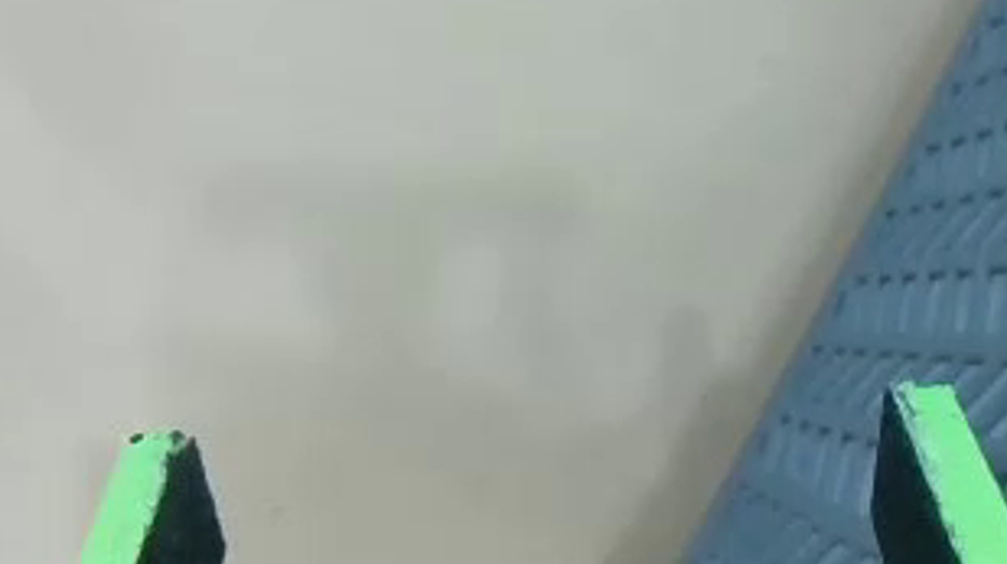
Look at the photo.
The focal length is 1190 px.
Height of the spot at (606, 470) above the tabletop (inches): 0
